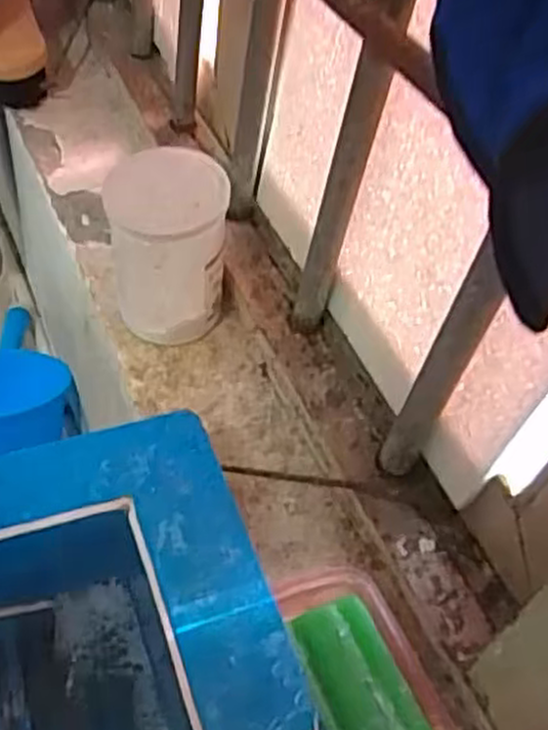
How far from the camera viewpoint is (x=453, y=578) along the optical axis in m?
0.488

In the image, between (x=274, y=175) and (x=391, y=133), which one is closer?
(x=391, y=133)

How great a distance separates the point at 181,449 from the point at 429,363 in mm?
156

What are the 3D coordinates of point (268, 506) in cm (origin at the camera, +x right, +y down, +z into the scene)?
(-0.6, 9.5, 53.7)

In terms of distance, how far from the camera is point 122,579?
53.1cm

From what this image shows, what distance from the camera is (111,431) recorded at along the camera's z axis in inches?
18.93

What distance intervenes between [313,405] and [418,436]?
0.088m

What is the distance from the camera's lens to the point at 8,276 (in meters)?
1.119

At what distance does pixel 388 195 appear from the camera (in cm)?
47.9

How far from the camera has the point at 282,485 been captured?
21.51 inches

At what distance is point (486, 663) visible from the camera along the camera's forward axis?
16.91 inches

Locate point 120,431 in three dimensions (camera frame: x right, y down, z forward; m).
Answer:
(-0.097, 0.042, 0.481)

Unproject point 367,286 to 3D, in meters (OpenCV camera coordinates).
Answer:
(0.060, -0.053, 0.525)

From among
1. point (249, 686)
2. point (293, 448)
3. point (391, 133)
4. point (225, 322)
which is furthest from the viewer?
point (225, 322)

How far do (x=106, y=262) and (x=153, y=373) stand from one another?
0.418ft

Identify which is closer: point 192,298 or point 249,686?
point 249,686

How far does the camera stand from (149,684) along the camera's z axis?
50.4cm

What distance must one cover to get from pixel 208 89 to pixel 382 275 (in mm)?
309

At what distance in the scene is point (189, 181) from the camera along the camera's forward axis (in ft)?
1.744

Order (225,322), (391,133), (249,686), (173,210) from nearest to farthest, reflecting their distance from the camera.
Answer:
(249,686), (391,133), (173,210), (225,322)

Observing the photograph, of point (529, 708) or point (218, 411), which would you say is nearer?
point (529, 708)

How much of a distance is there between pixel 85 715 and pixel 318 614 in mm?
162

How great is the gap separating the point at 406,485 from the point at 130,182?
10.93 inches
